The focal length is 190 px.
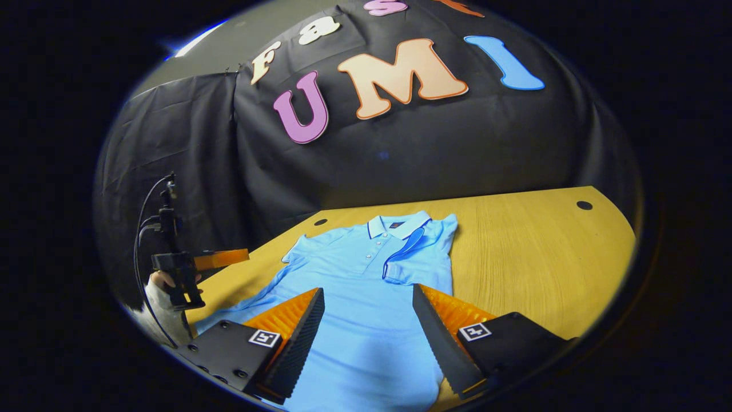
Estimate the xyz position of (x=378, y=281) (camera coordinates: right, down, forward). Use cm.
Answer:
(2.0, 13.3, 28.5)

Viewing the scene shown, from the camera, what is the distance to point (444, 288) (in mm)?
217

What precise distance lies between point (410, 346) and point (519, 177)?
1.852 ft

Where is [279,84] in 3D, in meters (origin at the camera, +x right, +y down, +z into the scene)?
(-0.394, -0.651, 0.564)

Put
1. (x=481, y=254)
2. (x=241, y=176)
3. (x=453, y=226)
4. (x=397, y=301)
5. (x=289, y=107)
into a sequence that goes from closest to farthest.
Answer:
(x=397, y=301)
(x=481, y=254)
(x=453, y=226)
(x=289, y=107)
(x=241, y=176)

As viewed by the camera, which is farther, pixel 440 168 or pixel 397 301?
pixel 440 168

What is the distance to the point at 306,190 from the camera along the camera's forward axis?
0.79m

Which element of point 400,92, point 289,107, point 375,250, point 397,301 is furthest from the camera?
point 289,107

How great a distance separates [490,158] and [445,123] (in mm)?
177

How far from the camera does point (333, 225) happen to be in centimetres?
60.2

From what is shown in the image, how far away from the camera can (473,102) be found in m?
0.36

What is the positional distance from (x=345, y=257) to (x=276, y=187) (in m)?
0.68

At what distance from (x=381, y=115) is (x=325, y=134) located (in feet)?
0.75

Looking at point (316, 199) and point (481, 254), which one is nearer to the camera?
point (481, 254)

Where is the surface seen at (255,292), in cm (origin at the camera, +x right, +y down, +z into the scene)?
(-25.0, 20.8, 31.8)

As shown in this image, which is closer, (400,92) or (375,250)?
(375,250)

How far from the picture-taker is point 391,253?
357 millimetres

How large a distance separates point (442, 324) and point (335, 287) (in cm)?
25.0

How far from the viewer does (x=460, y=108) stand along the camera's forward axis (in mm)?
393

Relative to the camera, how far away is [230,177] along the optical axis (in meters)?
0.77

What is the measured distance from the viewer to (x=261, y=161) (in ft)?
2.71

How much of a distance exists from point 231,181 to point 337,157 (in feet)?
2.09

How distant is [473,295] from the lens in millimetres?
193
